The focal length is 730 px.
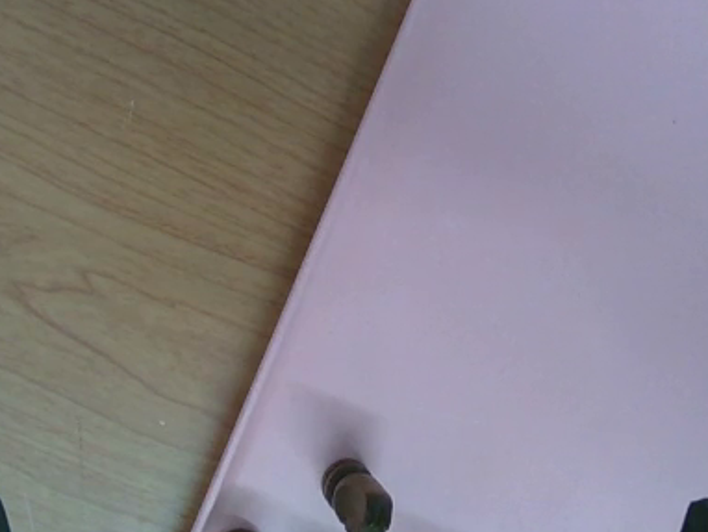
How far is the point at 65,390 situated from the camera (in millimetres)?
219

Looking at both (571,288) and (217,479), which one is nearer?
(217,479)

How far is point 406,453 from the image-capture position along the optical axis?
0.800 ft

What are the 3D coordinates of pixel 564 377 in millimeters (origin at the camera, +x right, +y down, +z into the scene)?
(74, 39, 257)

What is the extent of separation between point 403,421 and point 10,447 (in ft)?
0.406

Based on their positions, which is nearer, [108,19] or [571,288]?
[108,19]

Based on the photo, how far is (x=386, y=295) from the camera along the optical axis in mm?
241

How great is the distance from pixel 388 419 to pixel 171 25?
0.144 m

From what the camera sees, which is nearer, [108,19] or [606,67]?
[108,19]

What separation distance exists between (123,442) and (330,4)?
15.4 cm

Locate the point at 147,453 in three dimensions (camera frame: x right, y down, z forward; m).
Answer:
(-0.065, 0.059, 0.225)

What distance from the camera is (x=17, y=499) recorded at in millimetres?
216

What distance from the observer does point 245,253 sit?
0.760 feet

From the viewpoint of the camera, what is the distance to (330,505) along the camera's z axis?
23.7 cm

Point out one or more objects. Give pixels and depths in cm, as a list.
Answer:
- wooden table [34,112]: 21.5 cm
- pink tray [644,204]: 26.4 cm

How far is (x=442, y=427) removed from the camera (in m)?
0.247

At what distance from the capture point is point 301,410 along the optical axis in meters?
0.235

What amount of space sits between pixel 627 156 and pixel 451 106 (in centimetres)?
6.9
